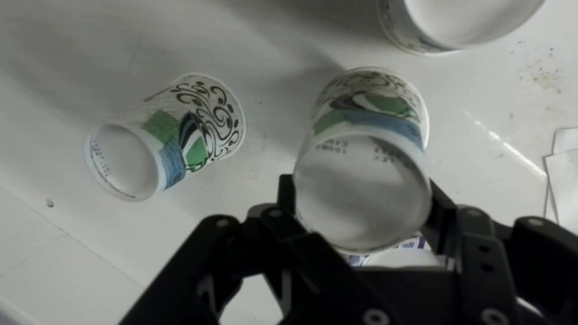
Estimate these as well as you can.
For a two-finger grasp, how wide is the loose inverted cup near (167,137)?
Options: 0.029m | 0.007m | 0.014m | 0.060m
0.060m
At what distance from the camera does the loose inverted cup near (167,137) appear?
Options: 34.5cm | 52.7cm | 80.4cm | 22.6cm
22.6cm
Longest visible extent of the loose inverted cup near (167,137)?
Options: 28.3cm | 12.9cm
12.9cm
